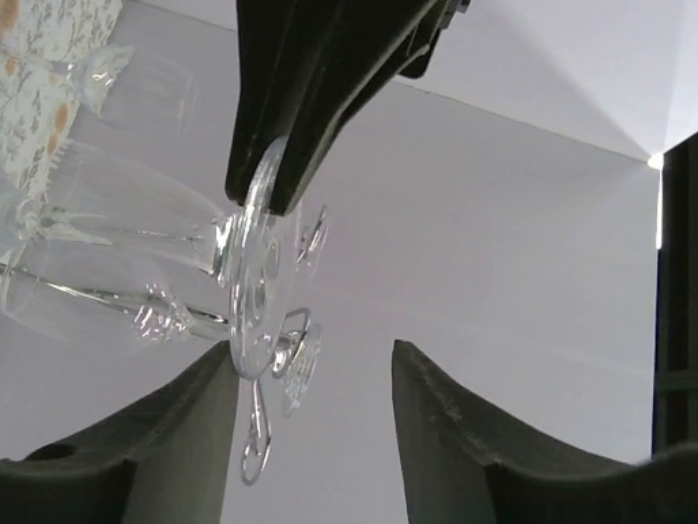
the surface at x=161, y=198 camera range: 74.7 centimeters
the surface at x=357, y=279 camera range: 78.5 centimeters
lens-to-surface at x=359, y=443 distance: 72.0 centimeters
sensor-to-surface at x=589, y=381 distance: 82.2 centimeters
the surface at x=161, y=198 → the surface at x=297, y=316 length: 25.5 centimeters
